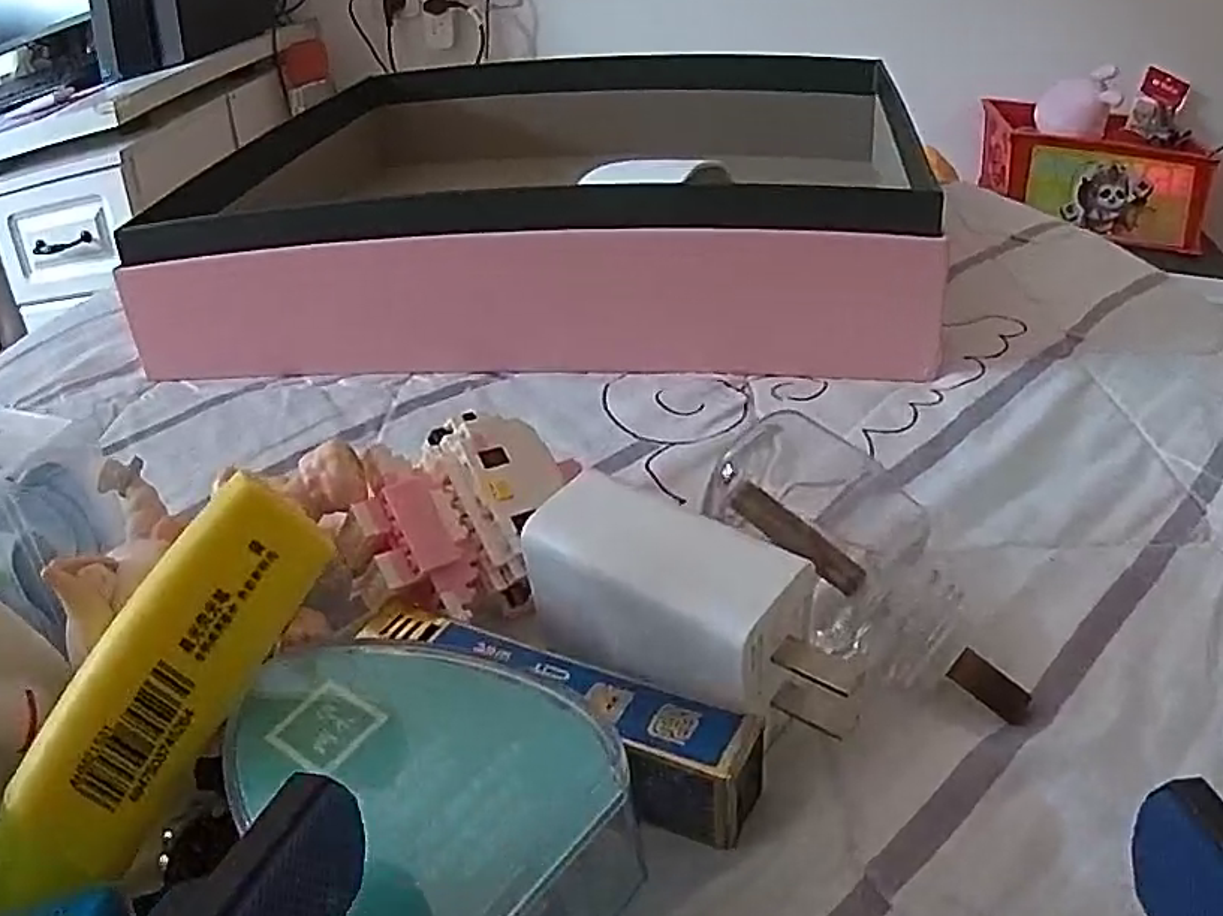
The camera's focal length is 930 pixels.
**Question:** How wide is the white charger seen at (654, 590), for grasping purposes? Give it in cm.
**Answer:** That'd be about 3.0 centimetres.

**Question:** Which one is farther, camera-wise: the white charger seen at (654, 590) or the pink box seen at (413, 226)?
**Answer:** The pink box lies farther out.

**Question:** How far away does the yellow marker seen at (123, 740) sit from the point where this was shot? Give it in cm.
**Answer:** That's 12.0 centimetres.

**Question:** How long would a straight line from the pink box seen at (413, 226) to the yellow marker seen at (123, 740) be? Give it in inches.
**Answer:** approx 7.2 inches

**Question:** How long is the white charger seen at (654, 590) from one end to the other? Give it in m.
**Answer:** Probably 0.060 metres.

